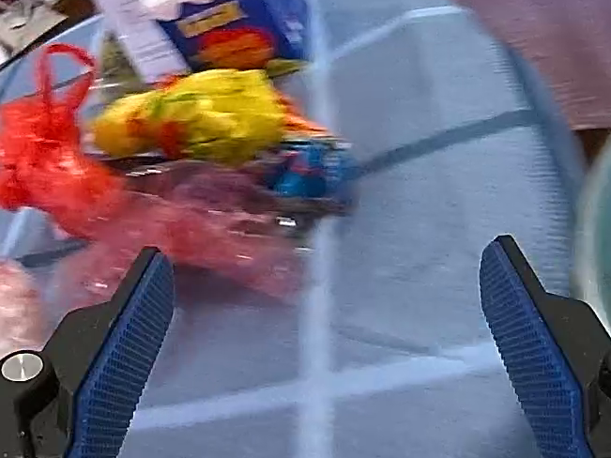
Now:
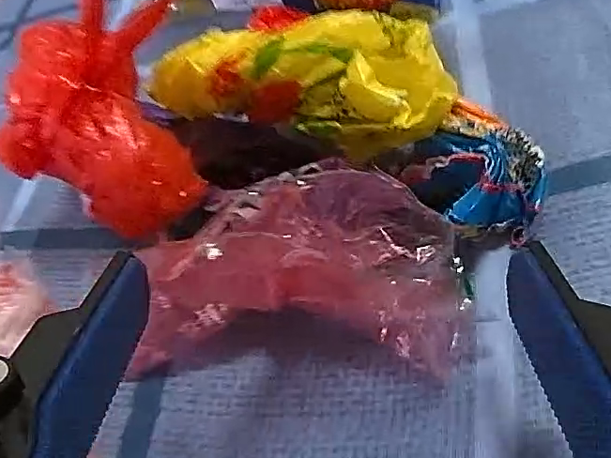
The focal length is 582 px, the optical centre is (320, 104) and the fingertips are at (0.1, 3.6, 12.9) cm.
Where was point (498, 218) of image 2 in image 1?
[315, 192]
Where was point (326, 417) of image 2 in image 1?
[216, 338]
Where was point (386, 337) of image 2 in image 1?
[245, 276]
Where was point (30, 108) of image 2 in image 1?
[11, 158]
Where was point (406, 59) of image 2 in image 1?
[241, 95]
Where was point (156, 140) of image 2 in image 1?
[94, 169]
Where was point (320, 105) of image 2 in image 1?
[198, 134]
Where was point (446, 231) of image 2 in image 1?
[278, 203]
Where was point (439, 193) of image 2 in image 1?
[275, 180]
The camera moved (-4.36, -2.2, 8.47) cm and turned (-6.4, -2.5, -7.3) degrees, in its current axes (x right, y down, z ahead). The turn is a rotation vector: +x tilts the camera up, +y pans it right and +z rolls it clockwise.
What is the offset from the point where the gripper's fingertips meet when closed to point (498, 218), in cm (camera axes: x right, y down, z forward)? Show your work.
Same point in image 1: (315, 192)
Lens distortion: small
With the camera's turn undone = (315, 192) rotated by (6.4, 2.5, 7.3) degrees = (333, 127)
Disparity in x = 333 − 498 = -165 px
Pixels from centre = 333 − 320 = 13 px
Depth = (focal length × move right − pixels from centre × move ahead) ÷ disparity = (582 × (-4.36) − 13 × 8.47) ÷ (-165) = (-2537.52 − 110.11) ÷ (-165) = -2647.63 ÷ (-165) = 16.0 cm
Right of the camera ≈ 5.2 cm
Down from the camera ≈ 3.3 cm
Offset = (right, down, depth) − fingertips = (5.2, 3.3, 16.0) − (0.1, 3.6, 12.9) = (5.1, -0.3, 3.1) cm
Between the fingers? no
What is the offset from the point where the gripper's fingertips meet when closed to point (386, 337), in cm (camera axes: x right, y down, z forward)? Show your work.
Same point in image 1: (245, 276)
Lens distortion: noticeable, but triangulation still works here
With the camera's turn undone = (245, 276) rotated by (6.4, 2.5, 7.3) degrees = (256, 198)
Disparity in y = 198 − 337 = -139 px
Pixels from centre = 198 − 104 = 94 px
Depth = (focal length × move down − pixels from centre × move ahead) ÷ disparity = (582 × (-2.2) − 94 × 8.47) ÷ (-139) = (-1280.4 − 796.18) ÷ (-139) = -2076.58 ÷ (-139) = 14.9 cm
Right of the camera ≈ 1.8 cm
Down from the camera ≈ 6.4 cm
Offset = (right, down, depth) − fingertips = (1.8, 6.4, 14.9) − (0.1, 3.6, 12.9) = (1.7, 2.8, 2.0) cm
Between the fingers? no
